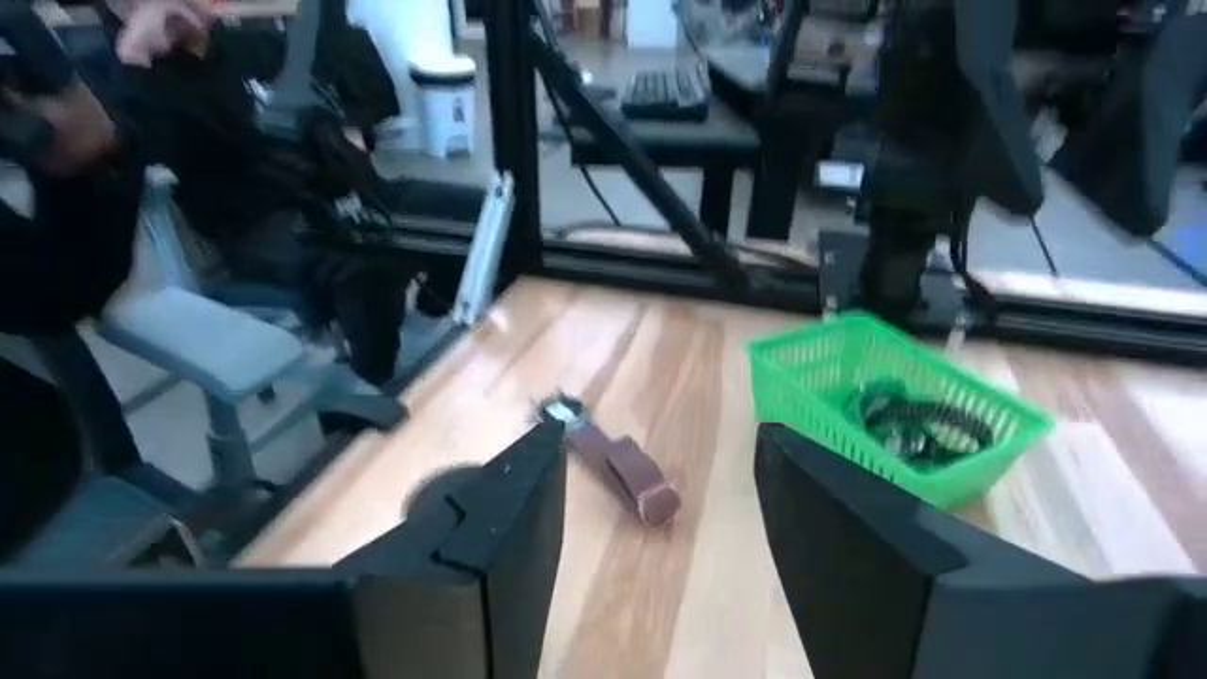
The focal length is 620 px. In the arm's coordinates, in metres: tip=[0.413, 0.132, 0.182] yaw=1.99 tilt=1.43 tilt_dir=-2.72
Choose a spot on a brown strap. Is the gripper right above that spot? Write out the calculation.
Brown strap: at (623, 464)
Going straight down, the gripper lands: below the picture
Error right in the picture ≈ 0.002 m
Error up in the picture ≈ 0.196 m
Picture right, in the arm's axes = (cos(yaw), sin(yaw)) = (cos(1.99), sin(1.99)) = (-0.407, 0.913)
Picture up, in the arm's axes = (-sin(yaw), cos(yaw)) = (-0.913, -0.407)
Move = error right * picture right + error up * picture up = 0.002 * (-0.407, 0.913) + 0.196 * (-0.913, -0.407) = (-0.180, -0.078) m
Target = tip + move = (0.413, 0.132) + (-0.180, -0.078) = (0.233, 0.054) m
Distance to move = sqrt((-0.180)^2 + (-0.078)^2) = 0.196 m
Lined up (within 0.02 m)? 0.196 >= 0.02, so no
